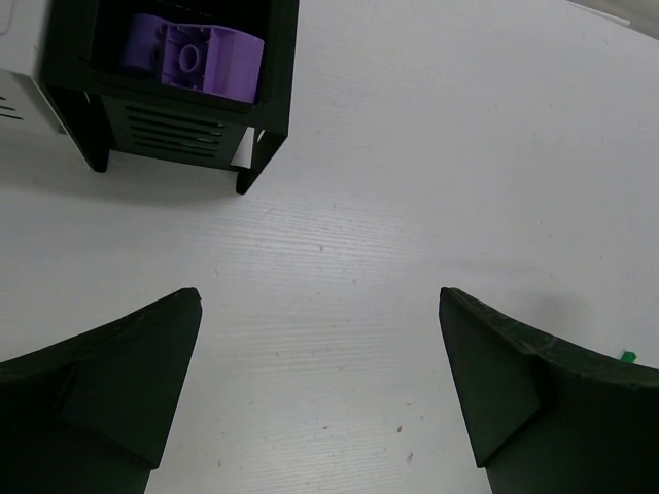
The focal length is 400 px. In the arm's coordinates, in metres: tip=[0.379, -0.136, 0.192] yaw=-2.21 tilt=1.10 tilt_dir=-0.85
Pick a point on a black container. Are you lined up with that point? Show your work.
Black container: at (108, 108)
Where the gripper would land, going straight down: (238, 309)
Error right in the image ~ -0.086 m
Error up in the image ~ 0.099 m
Image right, in the arm's axes = (cos(yaw), sin(yaw)) = (cos(-2.21), sin(-2.21)) = (-0.597, -0.803)
Image up, in the arm's axes = (-sin(yaw), cos(yaw)) = (0.803, -0.597)
Move = error right * image right + error up * image up = -0.086 * (-0.597, -0.803) + 0.099 * (0.803, -0.597) = (0.131, 0.010) m
Target = tip + move = (0.379, -0.136) + (0.131, 0.010) = (0.510, -0.126) m
Distance to move = sqrt(0.131**2 + 0.010**2) = 0.131 m
Lined up (within 0.02 m)? 0.131 >= 0.02, so no
